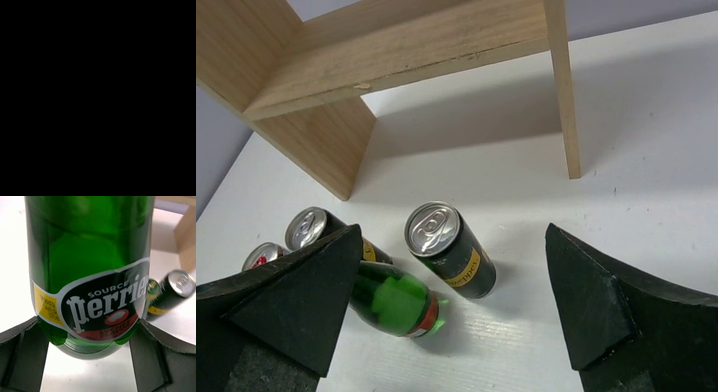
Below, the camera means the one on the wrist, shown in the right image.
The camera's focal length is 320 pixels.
will need to grip the dark can at 449,249, how wide is it
1. 23cm 2. 5cm 3. 11cm
Answer:
2
What distance is the dark can at 449,249 from the camera at?
1. 10cm 2. 28cm 3. 6cm 4. 16cm
Answer:
2
